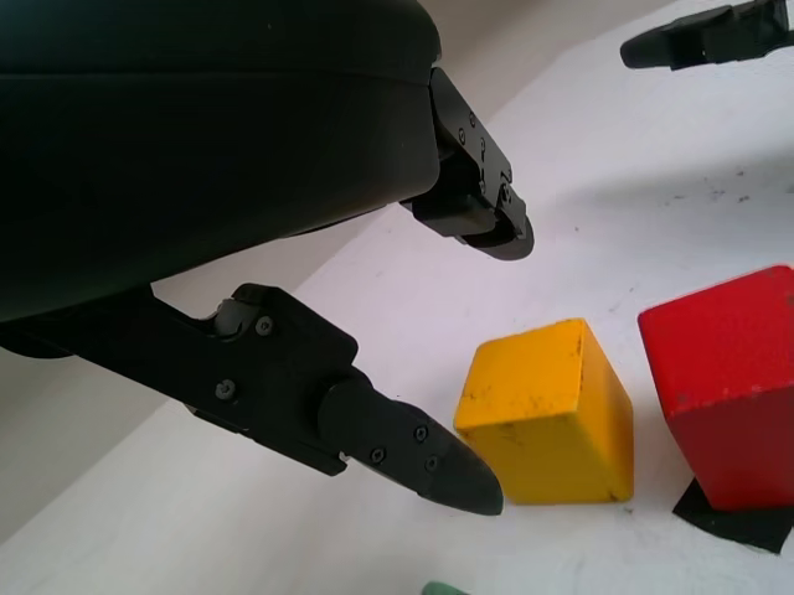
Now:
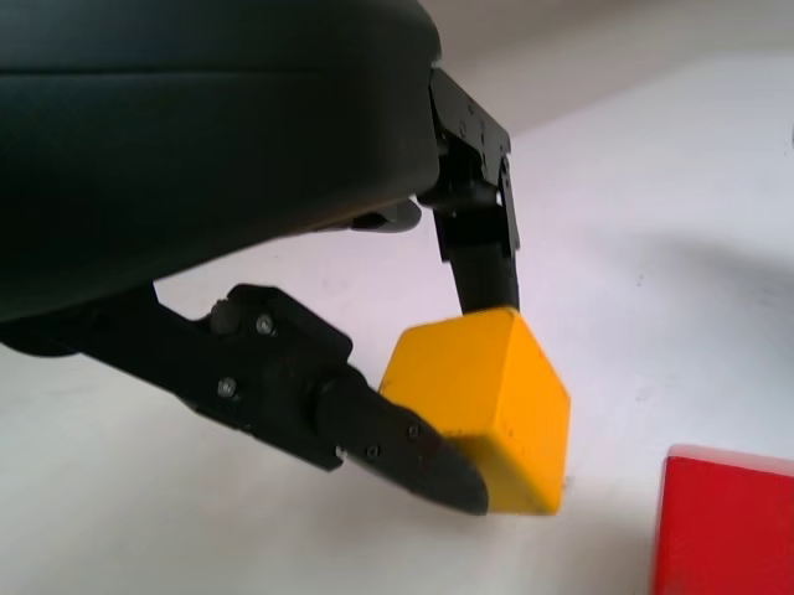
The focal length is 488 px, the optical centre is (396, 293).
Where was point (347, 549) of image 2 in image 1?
[415, 536]
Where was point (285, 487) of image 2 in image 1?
[338, 514]
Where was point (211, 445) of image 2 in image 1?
[255, 513]
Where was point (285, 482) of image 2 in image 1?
[336, 510]
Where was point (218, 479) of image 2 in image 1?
[273, 537]
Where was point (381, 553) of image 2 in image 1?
[446, 524]
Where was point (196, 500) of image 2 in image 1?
[259, 565]
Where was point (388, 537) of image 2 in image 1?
[447, 508]
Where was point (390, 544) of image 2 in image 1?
[451, 513]
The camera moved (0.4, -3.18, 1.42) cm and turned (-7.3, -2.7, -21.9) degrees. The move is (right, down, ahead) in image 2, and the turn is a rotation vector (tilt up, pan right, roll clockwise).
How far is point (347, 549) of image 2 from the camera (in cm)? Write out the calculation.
Same point in image 1: (415, 536)
Lens distortion: small
Corrected for the turn = (415, 536) rotated by (7.3, 2.7, 21.9) degrees = (360, 458)
Disparity in y = 458 - 549 = -91 px
Pixels from centre = 458 - 293 = 165 px
Depth = (focal length * move down - pixels from centre * move ahead) / disparity = (488 * (-3.18) - 165 * 1.42) / (-91) = (-1551.84 - 234.3) / (-91) = -1786.14 / (-91) = 19.6 cm
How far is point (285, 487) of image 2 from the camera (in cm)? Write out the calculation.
Same point in image 1: (338, 514)
Lens distortion: small
Corrected for the turn = (338, 514) rotated by (7.3, 2.7, 21.9) degrees = (300, 412)
Disparity in y = 412 - 487 = -75 px
Pixels from centre = 412 - 293 = 119 px
Depth = (focal length * move down - pixels from centre * move ahead) / disparity = (488 * (-3.18) - 119 * 1.42) / (-75) = (-1551.84 - 168.98) / (-75) = -1720.82 / (-75) = 22.9 cm
